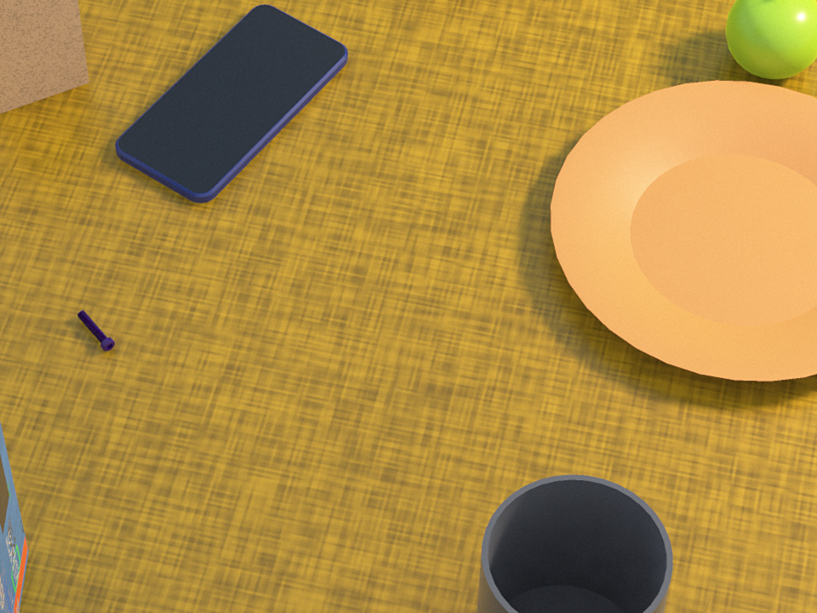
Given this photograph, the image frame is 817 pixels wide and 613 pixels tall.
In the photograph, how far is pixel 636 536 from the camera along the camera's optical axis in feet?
3.90

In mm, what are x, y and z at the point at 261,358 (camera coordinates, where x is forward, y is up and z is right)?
(1344, -29, -82)

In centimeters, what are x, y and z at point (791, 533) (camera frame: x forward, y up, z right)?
(128.1, -12.0, 20.3)

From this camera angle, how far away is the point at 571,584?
125.4cm

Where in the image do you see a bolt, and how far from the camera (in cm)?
(96, 331), 134.6 cm

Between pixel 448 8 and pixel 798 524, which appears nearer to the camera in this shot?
pixel 798 524

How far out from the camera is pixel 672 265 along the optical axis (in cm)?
138.2

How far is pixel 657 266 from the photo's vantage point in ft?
4.53

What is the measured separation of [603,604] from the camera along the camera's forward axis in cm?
124.9

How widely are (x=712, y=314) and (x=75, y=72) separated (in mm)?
409

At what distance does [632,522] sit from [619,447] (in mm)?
134

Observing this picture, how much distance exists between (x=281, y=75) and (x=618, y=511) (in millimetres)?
407

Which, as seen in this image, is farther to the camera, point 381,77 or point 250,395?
point 381,77

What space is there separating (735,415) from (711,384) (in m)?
0.02

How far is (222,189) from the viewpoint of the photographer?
1.41m

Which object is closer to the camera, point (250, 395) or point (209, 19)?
point (250, 395)

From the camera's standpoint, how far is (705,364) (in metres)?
1.33

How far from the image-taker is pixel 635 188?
1.41 metres
